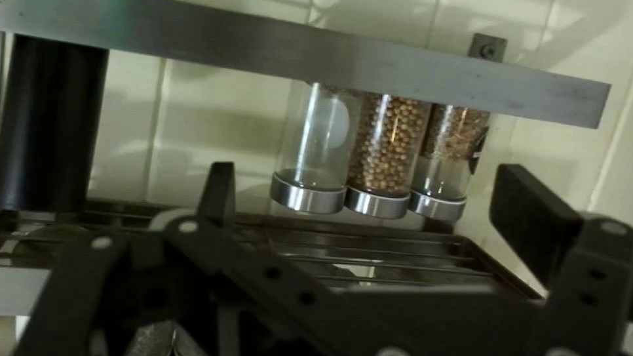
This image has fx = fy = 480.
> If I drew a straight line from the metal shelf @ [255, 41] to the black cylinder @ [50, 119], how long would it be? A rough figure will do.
around 4 in
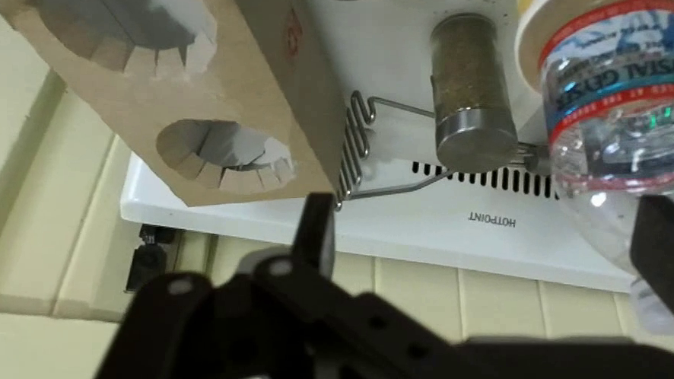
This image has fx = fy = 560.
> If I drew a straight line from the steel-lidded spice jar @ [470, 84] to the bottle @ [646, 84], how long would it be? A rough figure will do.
around 6 in
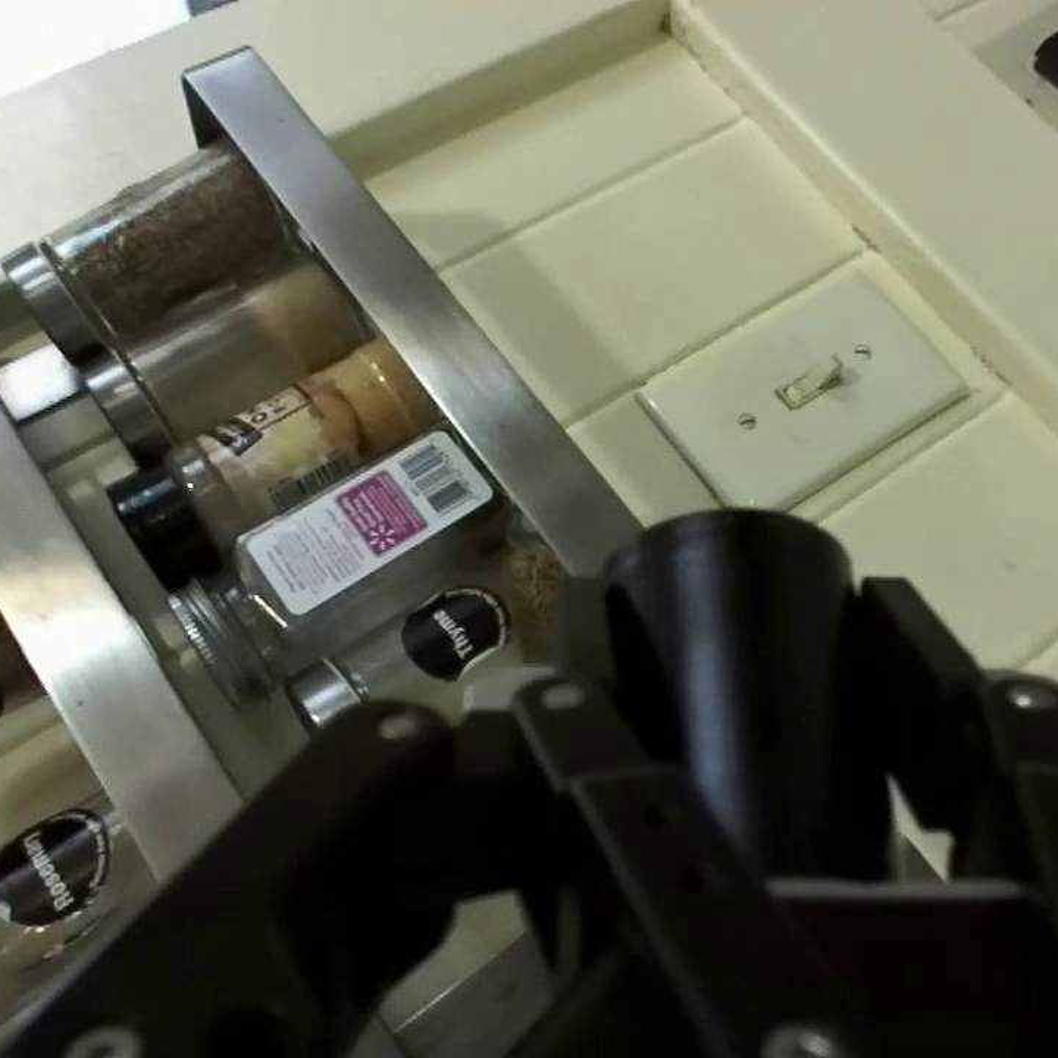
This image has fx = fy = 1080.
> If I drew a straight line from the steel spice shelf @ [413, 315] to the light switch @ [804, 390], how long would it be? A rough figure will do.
around 7 in
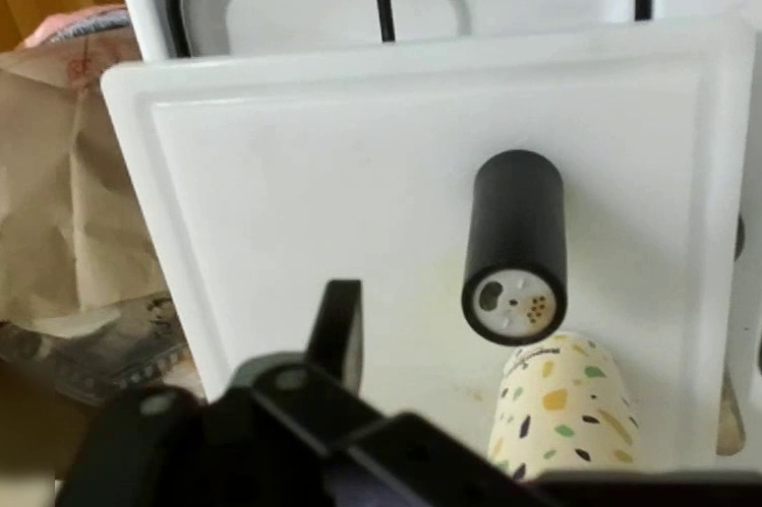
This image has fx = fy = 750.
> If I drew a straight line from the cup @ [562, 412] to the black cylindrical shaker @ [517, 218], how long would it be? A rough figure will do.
around 4 in
